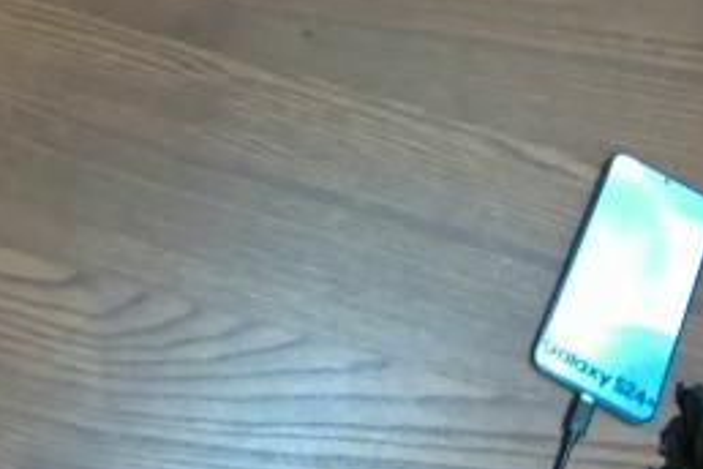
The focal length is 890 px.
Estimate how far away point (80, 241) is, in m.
0.512
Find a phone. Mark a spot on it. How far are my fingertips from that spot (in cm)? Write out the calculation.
Where the fingertips would meet: at (244, 443), depth: about 9.5 cm
Phone: at (641, 249), depth: about 55.2 cm
Ahead = object depth - fingertip depth = 55.2 - 9.5 = 45.7 cm
Right of the fingertips: about 24.3 cm
Down from the fingertips: about 4.1 cm
Straight-line distance = sqrt(ahead^2 + right^2 + down^2) = sqrt(45.7^2 + 24.3^2 + 4.1^2) = 51.9 cm
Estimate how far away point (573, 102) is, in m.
0.596
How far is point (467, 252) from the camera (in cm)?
54.0
